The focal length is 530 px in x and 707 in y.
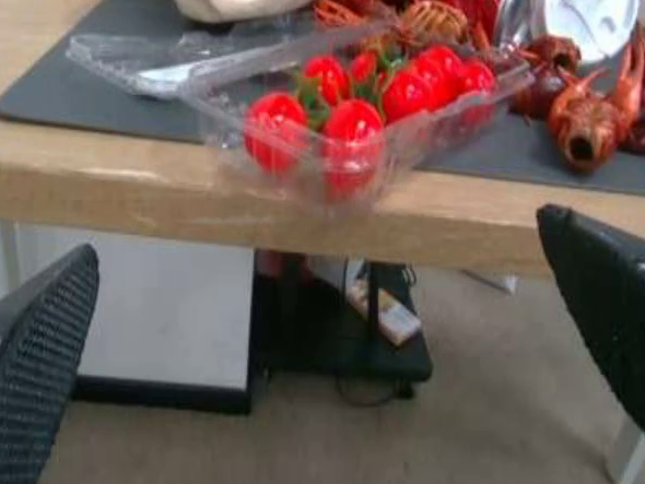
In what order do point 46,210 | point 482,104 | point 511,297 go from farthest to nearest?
point 511,297, point 482,104, point 46,210

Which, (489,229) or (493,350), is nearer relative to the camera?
(489,229)

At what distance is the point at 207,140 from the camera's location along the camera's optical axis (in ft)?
0.76

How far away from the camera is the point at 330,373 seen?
119.4cm

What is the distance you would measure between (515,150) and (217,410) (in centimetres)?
93.7

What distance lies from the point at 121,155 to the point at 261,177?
0.07 metres

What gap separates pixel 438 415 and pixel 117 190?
1.12 meters

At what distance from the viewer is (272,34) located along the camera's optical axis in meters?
0.40

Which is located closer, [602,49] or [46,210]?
[46,210]

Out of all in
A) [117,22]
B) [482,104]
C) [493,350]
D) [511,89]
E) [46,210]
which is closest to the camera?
[46,210]

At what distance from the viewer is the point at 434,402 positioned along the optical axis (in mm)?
1269

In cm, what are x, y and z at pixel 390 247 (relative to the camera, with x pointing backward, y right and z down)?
(-24.8, 3.1, 0.2)

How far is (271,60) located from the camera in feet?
0.93

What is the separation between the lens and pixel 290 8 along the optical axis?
16.08 inches

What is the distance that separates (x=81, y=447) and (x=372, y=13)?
34.96 inches

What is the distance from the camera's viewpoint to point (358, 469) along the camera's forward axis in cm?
110.0

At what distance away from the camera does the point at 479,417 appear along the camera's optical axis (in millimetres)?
1263

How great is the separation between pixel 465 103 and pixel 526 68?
0.281ft

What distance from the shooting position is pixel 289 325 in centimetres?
121.6

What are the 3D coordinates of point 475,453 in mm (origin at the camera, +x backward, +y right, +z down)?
(-1188, 322, 338)

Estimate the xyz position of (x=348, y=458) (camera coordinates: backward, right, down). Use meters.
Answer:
(-1.112, 0.050, 0.330)

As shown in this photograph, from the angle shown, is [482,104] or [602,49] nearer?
[482,104]

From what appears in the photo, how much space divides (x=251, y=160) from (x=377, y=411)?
1.05m
